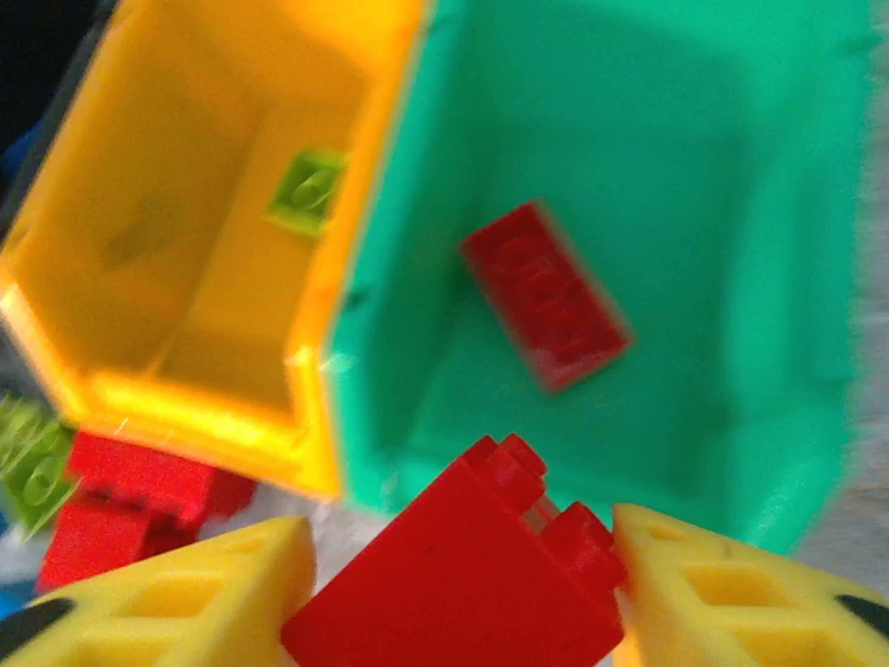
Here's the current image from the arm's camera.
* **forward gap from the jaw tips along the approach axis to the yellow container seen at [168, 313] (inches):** 5.8
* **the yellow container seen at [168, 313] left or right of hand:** left
